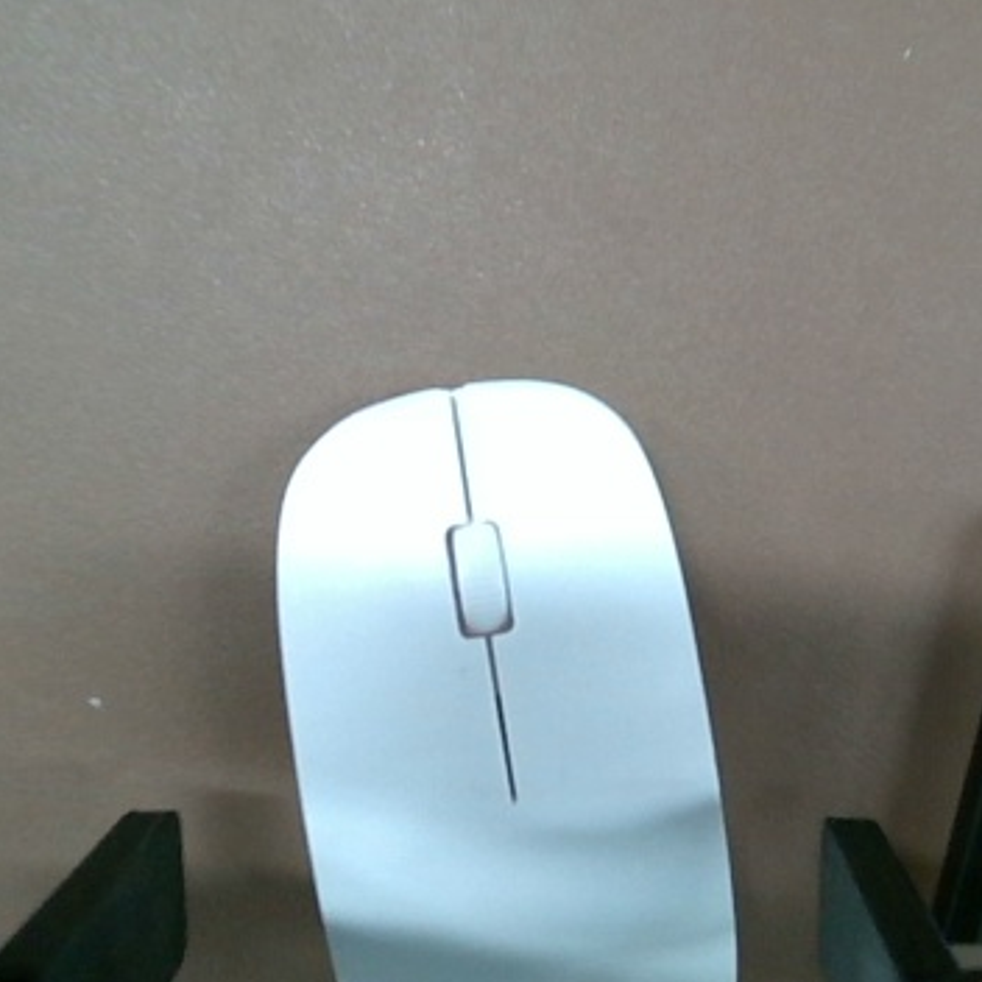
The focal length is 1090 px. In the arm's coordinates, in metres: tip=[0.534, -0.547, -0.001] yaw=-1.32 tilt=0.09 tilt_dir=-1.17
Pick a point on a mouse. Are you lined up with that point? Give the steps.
Mouse: pixel (503, 754)
Spot straight below the gripper: (504, 842)
Offset right in the picture ~ 0.001 m
Offset up in the picture ~ 0.018 m
Picture right, in the arm's axes = (cos(yaw), sin(yaw)) = (cos(-1.32), sin(-1.32)) = (0.248, -0.969)
Picture up, in the arm's axes = (-sin(yaw), cos(yaw)) = (0.969, 0.248)
Move = offset right * picture right + offset up * picture up = 0.001 * (0.248, -0.969) + 0.018 * (0.969, 0.248) = (0.018, 0.003) m
Goal = tip + move = (0.534, -0.547) + (0.018, 0.003) = (0.552, -0.544) m
Distance to move = sqrt(0.018**2 + 0.003**2) = 0.018 m
Lined up (within 0.02 m)? 0.018 < 0.02, so yes
